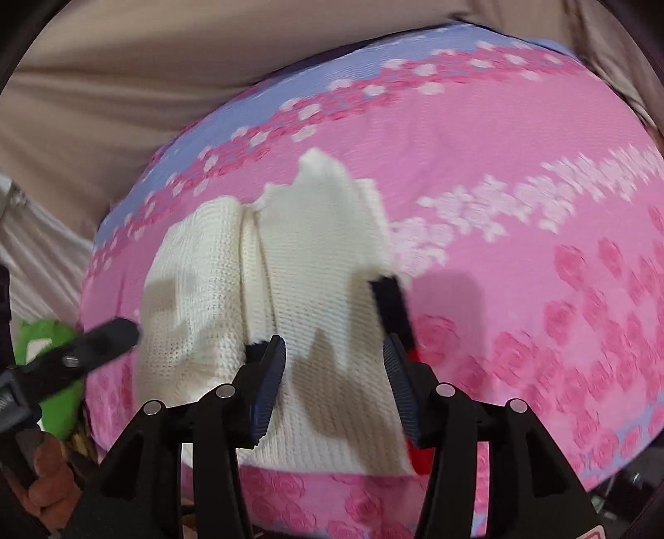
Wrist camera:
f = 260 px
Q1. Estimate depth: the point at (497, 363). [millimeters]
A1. 148 millimeters

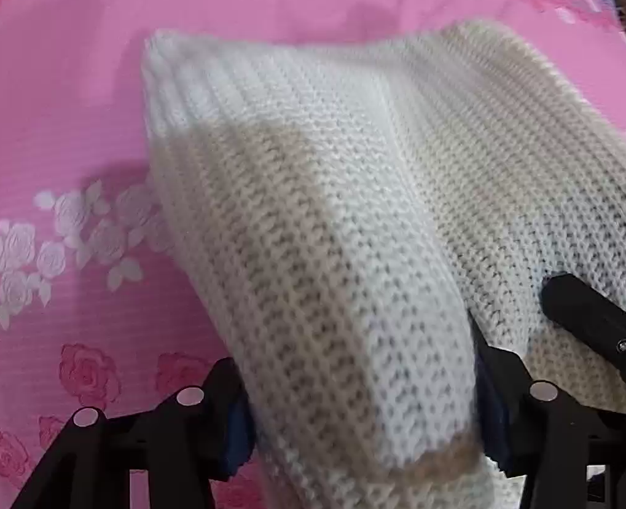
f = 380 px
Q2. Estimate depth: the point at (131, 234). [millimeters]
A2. 183 millimeters

